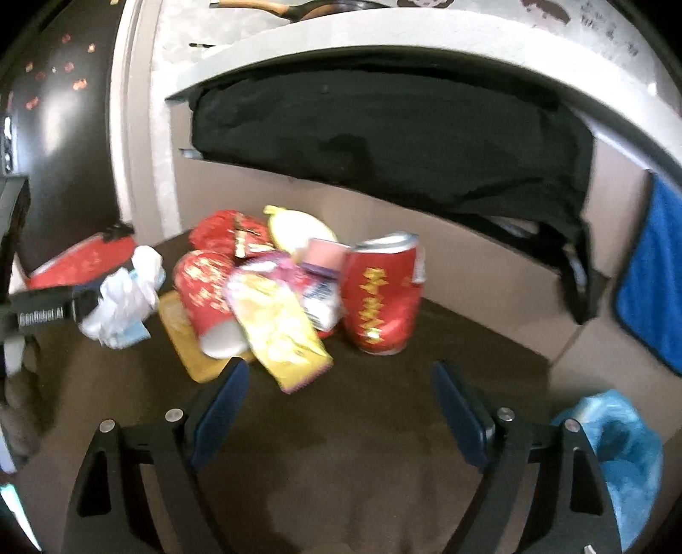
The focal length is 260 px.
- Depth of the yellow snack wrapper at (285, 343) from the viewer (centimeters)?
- 19.7 cm
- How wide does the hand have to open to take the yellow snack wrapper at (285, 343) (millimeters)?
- 51 mm
